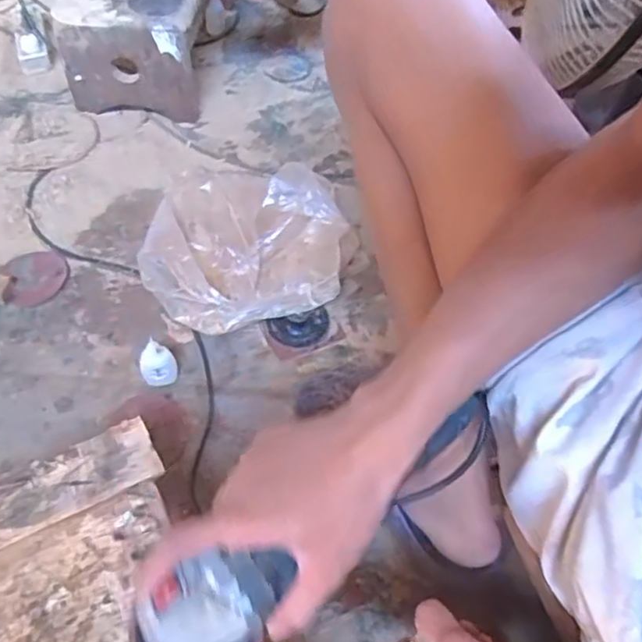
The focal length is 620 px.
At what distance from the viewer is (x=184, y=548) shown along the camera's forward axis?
38.3cm

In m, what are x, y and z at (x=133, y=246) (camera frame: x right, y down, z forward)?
(-0.286, -0.114, 0.916)

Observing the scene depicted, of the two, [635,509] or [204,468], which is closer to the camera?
[635,509]

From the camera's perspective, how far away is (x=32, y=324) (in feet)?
2.711

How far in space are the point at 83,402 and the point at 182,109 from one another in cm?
56.8

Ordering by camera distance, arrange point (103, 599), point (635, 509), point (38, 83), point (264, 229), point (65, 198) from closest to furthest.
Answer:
point (635, 509), point (103, 599), point (264, 229), point (65, 198), point (38, 83)

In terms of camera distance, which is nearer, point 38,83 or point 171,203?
point 171,203

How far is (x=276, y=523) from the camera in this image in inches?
15.01

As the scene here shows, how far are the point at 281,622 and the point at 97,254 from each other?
0.647m

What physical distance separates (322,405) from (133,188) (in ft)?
1.653

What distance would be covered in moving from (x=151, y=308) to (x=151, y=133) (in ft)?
1.222

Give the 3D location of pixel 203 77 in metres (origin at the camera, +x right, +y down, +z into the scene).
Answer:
(-0.223, -0.458, 1.130)

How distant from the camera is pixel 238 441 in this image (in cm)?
76.0

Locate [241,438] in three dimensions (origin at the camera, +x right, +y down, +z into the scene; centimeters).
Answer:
(-9.9, 14.1, 76.3)

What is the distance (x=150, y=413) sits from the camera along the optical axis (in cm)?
75.9

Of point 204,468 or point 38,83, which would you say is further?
point 38,83

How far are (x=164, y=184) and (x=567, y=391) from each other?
736 millimetres

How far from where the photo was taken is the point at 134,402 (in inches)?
30.23

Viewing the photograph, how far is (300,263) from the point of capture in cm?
84.8

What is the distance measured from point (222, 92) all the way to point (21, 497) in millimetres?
831

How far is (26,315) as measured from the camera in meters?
0.833

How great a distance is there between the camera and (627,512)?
1.280 ft

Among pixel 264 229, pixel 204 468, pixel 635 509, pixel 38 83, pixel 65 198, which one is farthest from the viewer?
pixel 38 83
